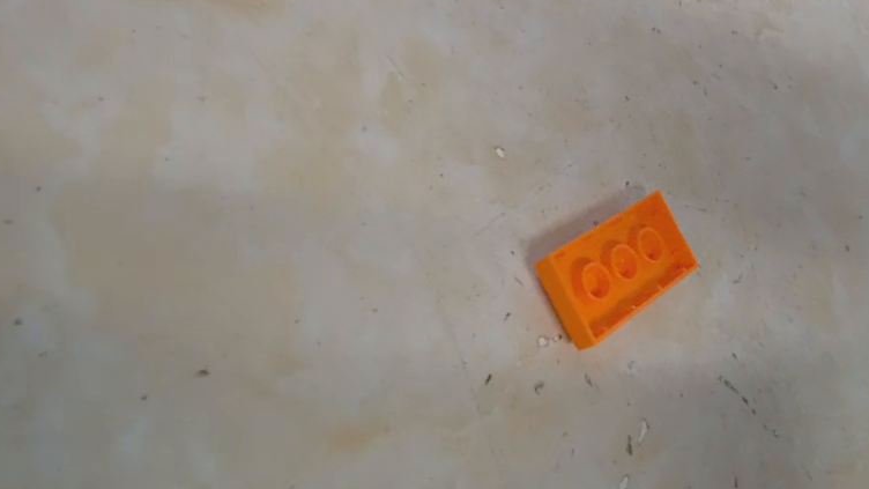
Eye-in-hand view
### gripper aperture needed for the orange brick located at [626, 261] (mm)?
31 millimeters

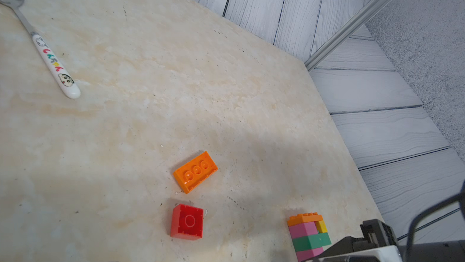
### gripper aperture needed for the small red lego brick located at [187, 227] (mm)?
36 millimeters

